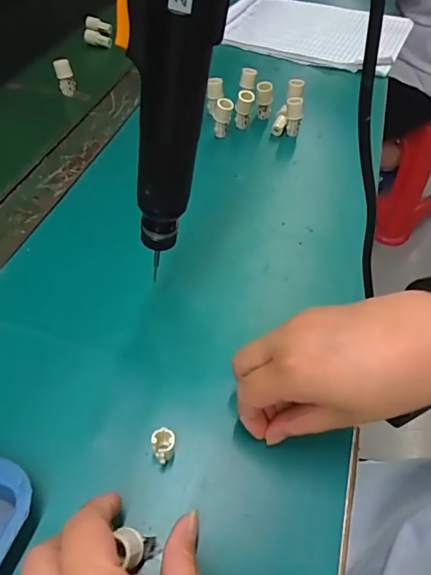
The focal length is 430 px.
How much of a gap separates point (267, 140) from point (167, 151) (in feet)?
0.99

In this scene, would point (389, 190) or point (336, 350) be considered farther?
point (389, 190)

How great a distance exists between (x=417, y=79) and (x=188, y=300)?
930 millimetres

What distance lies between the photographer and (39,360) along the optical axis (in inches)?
12.38

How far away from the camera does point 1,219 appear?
40.8 centimetres

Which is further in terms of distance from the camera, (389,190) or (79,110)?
(389,190)

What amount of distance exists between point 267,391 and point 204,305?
0.13 m

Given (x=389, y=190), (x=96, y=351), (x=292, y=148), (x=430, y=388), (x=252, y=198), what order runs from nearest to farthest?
(x=430, y=388) → (x=96, y=351) → (x=252, y=198) → (x=292, y=148) → (x=389, y=190)

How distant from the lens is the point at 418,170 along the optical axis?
4.207ft

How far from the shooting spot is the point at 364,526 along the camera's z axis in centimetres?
35.2

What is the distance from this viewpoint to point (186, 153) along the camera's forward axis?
25.0 centimetres

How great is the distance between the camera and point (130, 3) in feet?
0.64

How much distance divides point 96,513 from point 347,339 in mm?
154

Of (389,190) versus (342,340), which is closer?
(342,340)

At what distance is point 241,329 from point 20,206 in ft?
0.81

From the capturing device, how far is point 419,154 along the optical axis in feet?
4.01

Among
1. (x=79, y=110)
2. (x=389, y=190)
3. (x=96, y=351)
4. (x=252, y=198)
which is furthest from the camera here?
(x=389, y=190)

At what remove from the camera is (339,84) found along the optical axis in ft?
2.13

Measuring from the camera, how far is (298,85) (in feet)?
1.69

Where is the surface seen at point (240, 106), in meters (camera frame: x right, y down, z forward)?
(0.029, -0.208, 0.498)

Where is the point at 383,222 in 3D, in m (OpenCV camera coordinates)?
(0.521, -0.202, 1.344)

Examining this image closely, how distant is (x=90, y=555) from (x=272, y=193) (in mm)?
358

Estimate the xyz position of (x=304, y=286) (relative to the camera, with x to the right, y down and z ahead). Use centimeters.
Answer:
(7.8, -0.1, 38.1)
